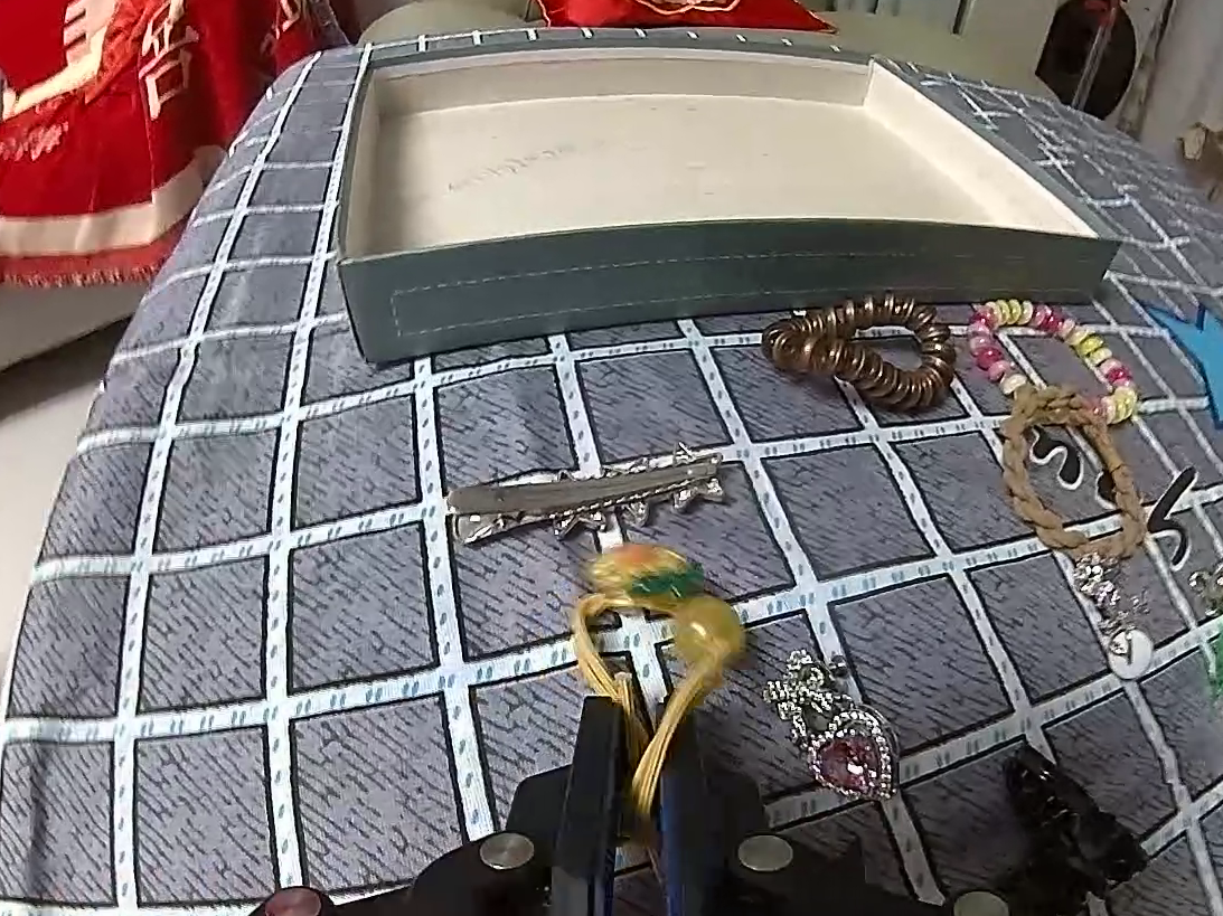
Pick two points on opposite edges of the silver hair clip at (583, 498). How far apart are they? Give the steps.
Actual size ≈ 6.2 cm
Edge pixels: (453, 522), (717, 475)
Size in pixels = √((717 − 453)² + (522 − 475)²) = 268 px
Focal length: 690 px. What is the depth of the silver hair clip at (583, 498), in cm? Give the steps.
Depth = focal length × actual size / size in pixels = 690 × 6.2 / 268 = 16.0 cm
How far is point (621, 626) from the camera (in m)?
0.14
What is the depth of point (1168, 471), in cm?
18.9
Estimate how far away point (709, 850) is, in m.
0.08
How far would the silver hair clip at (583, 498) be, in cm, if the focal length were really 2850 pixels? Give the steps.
Depth = focal length × actual size / size in pixels = 2850 × 6.2 / 268 = 65.9 cm
